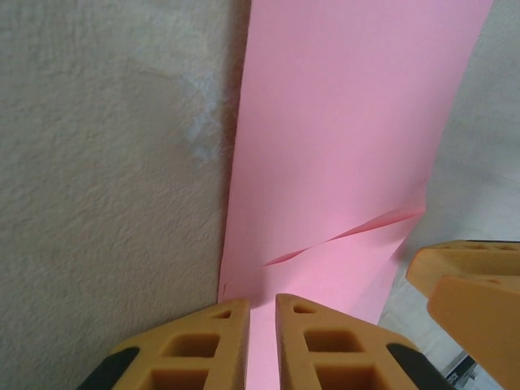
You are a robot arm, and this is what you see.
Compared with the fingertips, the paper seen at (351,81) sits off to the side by 24 mm right.
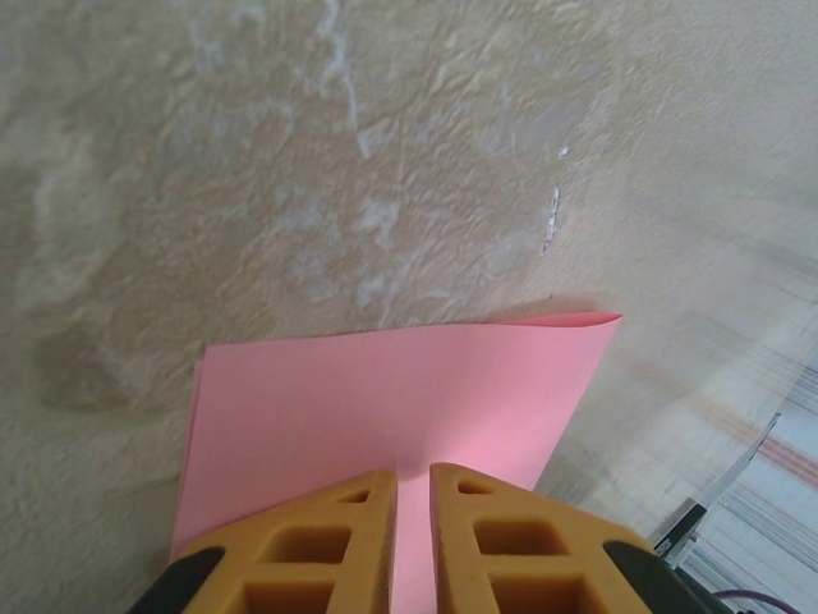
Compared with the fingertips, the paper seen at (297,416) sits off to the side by 15 mm left.
